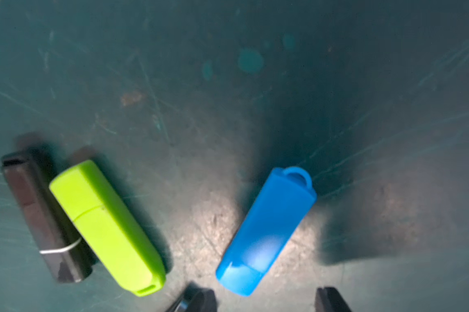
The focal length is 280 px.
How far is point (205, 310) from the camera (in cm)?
8.1
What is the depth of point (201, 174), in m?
0.107
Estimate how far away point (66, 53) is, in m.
0.100
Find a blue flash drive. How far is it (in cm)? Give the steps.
Position in the image: (265, 231)
Opposite edges: (230, 290), (303, 170)
Apparent span = √((303 − 230)² + (290 − 170)²) = 140 px
Actual span ≈ 5.4 cm
Depth = focal length × actual span / apparent span = 280 × 5.4 / 140 = 10.8 cm
